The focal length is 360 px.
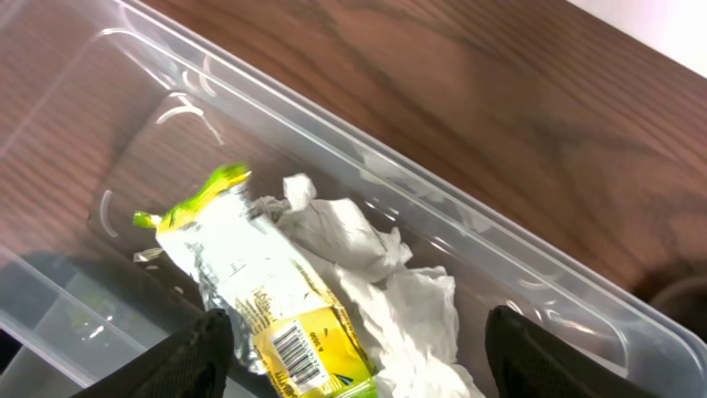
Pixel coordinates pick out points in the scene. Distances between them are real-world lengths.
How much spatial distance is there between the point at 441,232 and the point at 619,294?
0.118m

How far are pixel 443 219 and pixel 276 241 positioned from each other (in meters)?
0.112

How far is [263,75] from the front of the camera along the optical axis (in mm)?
248

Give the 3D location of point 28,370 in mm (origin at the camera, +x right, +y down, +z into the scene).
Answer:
(-205, 107, 222)

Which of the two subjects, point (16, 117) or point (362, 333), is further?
point (16, 117)

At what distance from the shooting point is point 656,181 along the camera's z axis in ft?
0.774

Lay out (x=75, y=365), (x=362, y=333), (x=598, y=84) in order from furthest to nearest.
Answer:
1. (x=598, y=84)
2. (x=75, y=365)
3. (x=362, y=333)

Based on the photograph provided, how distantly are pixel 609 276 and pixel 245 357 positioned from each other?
223 millimetres

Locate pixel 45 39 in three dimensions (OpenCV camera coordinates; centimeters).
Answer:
(-22.3, -11.5, 25.5)

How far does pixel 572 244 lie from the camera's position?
23.1 centimetres

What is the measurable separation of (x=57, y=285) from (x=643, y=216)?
38.3 cm

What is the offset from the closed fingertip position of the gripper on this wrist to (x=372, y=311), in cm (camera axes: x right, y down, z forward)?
(0.9, 2.1, 8.0)

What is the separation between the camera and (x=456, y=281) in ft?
0.742

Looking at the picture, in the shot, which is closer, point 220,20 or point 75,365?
point 75,365

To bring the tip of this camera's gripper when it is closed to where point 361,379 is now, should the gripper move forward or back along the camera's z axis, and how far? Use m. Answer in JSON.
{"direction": "forward", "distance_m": 0.068}

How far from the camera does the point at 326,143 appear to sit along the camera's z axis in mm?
240

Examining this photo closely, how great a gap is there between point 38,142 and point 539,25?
35.9cm

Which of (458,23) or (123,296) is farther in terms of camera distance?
(458,23)

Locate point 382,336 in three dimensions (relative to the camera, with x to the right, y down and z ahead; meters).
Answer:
(0.013, 0.066, 0.173)

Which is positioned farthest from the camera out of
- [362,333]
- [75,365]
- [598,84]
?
[598,84]

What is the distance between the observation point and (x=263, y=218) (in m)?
0.175

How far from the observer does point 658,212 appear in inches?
9.16

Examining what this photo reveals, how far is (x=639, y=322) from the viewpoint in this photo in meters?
0.217

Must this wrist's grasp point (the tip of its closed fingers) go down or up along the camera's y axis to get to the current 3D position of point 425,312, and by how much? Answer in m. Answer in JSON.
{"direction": "down", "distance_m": 0.027}

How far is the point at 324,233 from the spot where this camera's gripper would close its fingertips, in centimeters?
10.5

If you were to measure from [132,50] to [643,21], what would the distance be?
0.355 metres

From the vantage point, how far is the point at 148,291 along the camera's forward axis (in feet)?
0.745
